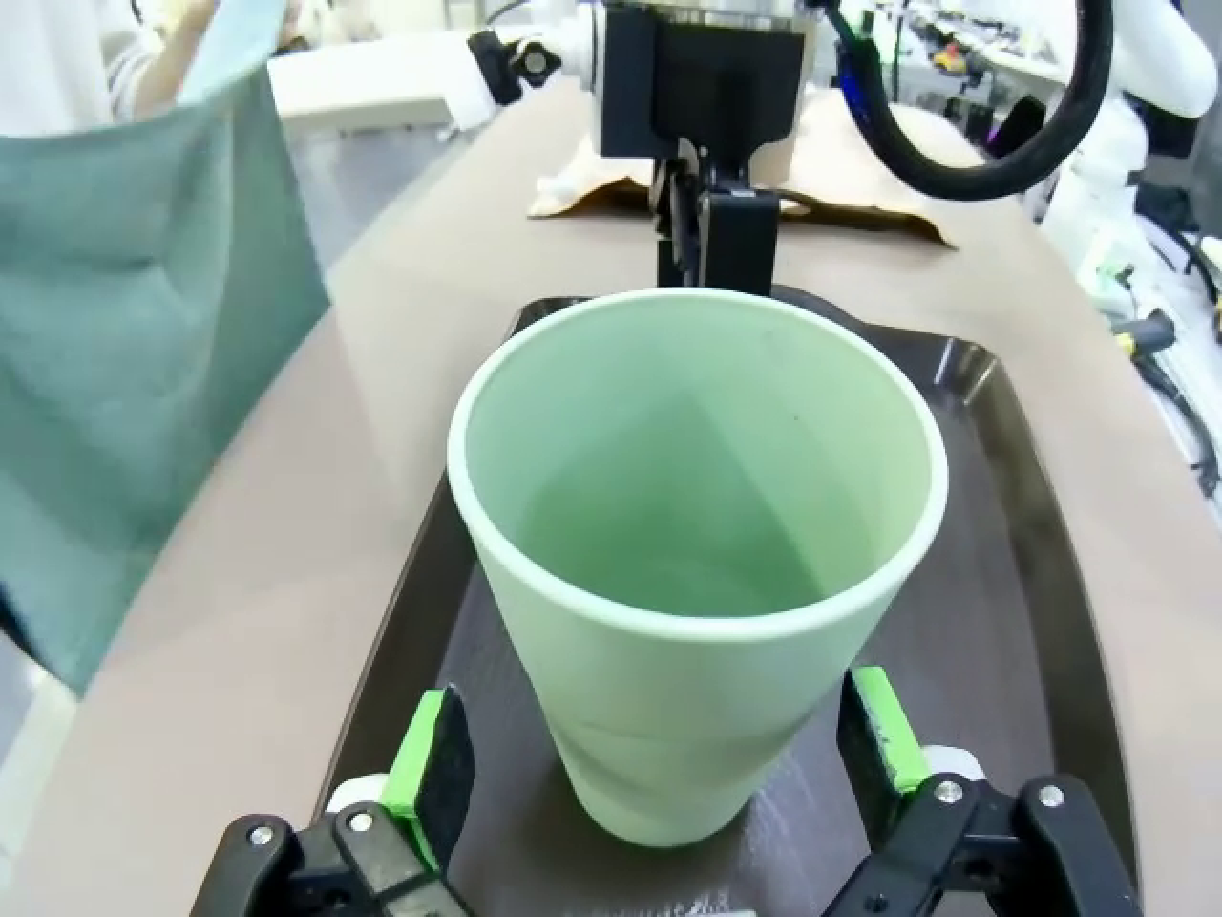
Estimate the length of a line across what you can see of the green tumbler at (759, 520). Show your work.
Real size: about 8.3 cm
Edge pixels: (506, 628), (942, 443)
Size in the image = sqrt((942 - 506)^2 + (628 - 443)^2) = 474 px
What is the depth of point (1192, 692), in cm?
23.5
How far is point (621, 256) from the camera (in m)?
0.490
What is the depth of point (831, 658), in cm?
10.4
